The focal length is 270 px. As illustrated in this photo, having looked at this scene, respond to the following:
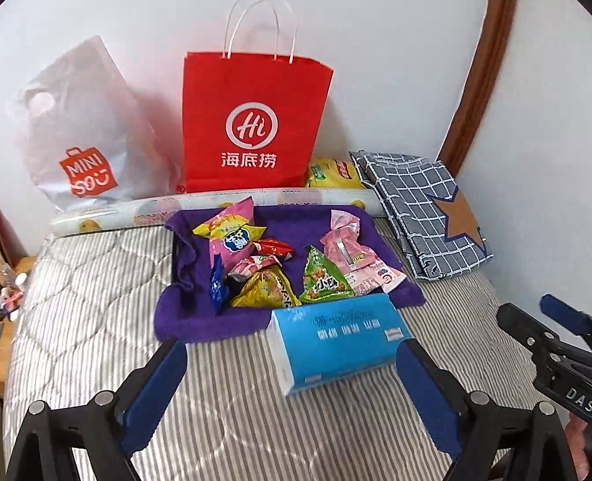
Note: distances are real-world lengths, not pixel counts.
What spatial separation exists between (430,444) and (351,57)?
2.240 ft

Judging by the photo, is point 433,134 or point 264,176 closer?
point 264,176

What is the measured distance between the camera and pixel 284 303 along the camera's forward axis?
339 mm

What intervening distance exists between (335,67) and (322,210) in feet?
1.022

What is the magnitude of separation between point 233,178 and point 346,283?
27.5 centimetres

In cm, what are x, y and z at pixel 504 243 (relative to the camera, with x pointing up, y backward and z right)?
(0.7, -55.9, 54.4)

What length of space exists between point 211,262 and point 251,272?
0.076 meters

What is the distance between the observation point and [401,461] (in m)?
0.222

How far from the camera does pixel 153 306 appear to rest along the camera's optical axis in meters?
0.320

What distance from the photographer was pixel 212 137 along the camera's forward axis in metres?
0.414

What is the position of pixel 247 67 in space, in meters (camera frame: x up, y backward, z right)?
(0.261, -0.343, -0.070)

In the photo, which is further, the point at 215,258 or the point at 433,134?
the point at 433,134

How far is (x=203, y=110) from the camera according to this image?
1.230 ft

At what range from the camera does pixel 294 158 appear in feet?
1.562

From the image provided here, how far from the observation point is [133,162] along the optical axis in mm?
364

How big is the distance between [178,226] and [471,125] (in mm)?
764

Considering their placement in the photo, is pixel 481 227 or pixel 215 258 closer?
pixel 215 258

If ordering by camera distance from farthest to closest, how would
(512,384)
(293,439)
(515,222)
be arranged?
(515,222), (512,384), (293,439)

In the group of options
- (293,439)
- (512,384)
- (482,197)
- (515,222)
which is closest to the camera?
(293,439)

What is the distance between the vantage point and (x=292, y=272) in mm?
403

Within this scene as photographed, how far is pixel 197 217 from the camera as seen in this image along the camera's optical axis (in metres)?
0.419

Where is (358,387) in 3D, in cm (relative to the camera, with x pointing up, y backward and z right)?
(-17.7, -29.2, 7.8)

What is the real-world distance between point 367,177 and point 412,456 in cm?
53.8
